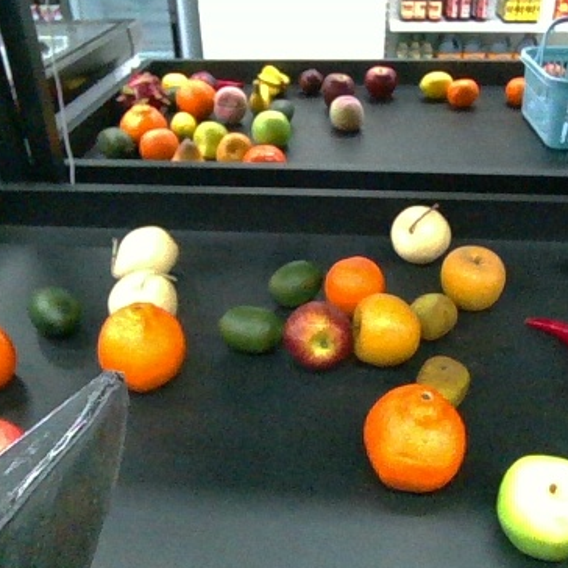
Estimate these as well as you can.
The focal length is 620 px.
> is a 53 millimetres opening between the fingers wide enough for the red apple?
no
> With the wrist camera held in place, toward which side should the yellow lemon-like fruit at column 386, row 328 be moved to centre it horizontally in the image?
left
